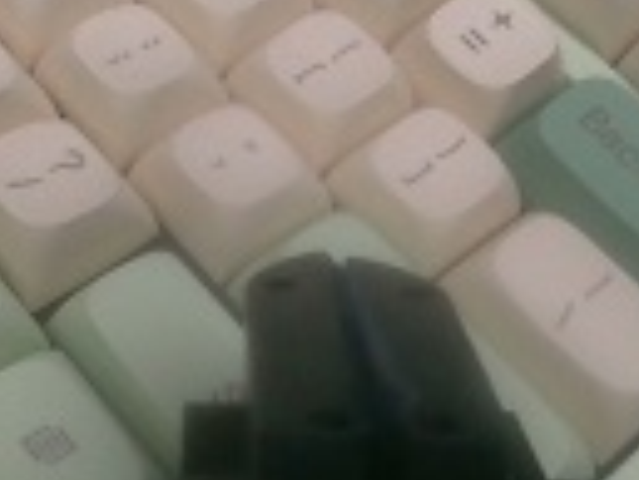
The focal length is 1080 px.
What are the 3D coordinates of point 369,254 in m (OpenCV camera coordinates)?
(0.005, 0.002, 0.121)

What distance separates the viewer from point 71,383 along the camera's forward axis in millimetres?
104

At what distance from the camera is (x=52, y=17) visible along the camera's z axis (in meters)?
0.13

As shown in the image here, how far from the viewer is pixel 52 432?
10.0 centimetres

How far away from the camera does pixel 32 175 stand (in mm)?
115

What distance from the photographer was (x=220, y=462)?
0.269 feet

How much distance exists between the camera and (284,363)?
0.276ft

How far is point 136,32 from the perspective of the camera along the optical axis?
13.0 centimetres

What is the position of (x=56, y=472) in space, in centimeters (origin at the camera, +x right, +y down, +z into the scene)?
(-2.5, 2.2, 9.8)

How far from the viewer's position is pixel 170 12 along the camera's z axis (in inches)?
5.45

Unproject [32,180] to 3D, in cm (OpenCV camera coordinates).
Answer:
(-3.1, -0.6, 11.5)

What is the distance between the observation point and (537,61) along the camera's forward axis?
137 mm
